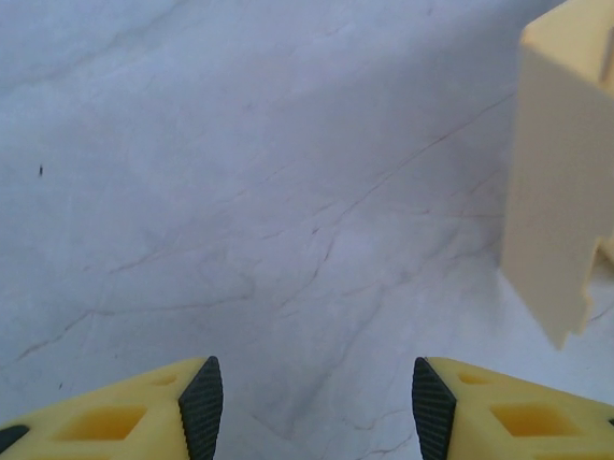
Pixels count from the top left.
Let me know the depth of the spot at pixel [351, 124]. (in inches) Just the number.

8

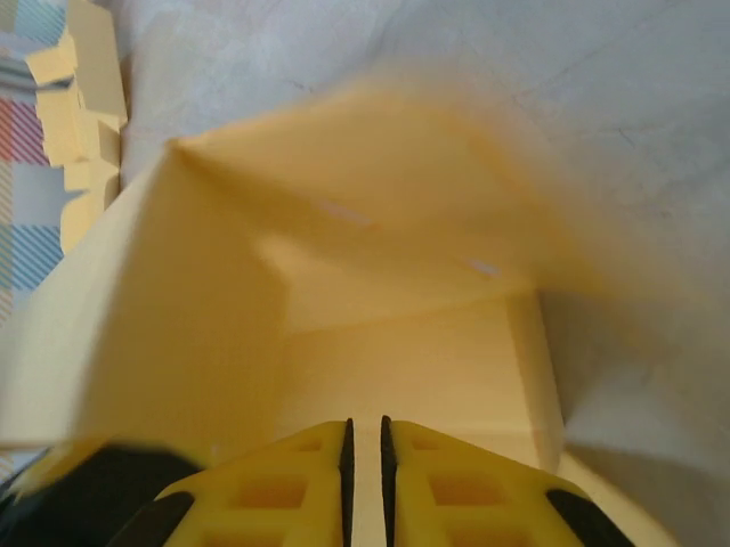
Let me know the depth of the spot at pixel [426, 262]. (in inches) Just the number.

6

